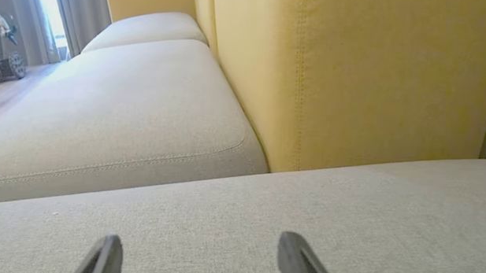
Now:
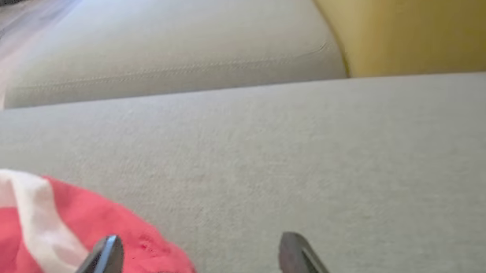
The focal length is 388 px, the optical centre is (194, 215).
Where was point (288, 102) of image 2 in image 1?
[201, 202]
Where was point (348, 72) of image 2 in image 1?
[267, 163]
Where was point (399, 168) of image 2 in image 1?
hidden
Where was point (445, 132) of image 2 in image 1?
[333, 228]
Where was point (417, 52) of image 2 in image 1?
[320, 147]
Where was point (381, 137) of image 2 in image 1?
[279, 235]
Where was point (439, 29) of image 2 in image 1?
[336, 128]
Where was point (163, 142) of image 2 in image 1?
[81, 246]
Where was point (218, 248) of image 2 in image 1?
out of view
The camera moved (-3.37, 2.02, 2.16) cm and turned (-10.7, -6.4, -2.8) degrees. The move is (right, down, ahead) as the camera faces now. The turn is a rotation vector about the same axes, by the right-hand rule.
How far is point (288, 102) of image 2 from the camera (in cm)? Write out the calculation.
Match in image 1: (201, 202)
Lens distortion: small
Without the rotation = (201, 202) rotated by (10.7, 6.4, 2.8) degrees = (248, 129)
Disparity in x = 248 - 288 = -40 px
Pixels from centre = 248 - 194 = 54 px
Depth = (focal length * move right - pixels from centre * move ahead) / disparity = (388 * (-3.37) - 54 * 2.16) / (-40) = (-1307.56 - 116.64) / (-40) = -1424.2 / (-40) = 35.6 cm
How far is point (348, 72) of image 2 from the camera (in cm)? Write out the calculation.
Match in image 1: (267, 163)
Lens distortion: small
Without the rotation = (267, 163) rotated by (10.7, 6.4, 2.8) degrees = (322, 89)
Disparity in x = 322 - 348 = -26 px
Pixels from centre = 322 - 194 = 128 px
Depth = (focal length * move right - pixels from centre * move ahead) / disparity = (388 * (-3.37) - 128 * 2.16) / (-26) = (-1307.56 - 276.48) / (-26) = -1584.04 / (-26) = 60.9 cm
